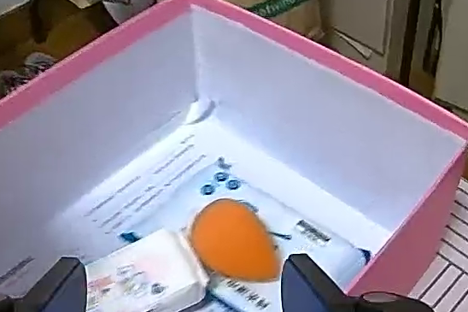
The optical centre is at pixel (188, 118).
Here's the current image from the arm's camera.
Input: From the gripper camera's point of view, where exactly is the orange egg-shaped sponge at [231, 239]? Please answer with x, y, z in inches using the axes x forward, y left, z up.
Output: (12.8, -1.0, -2.3)
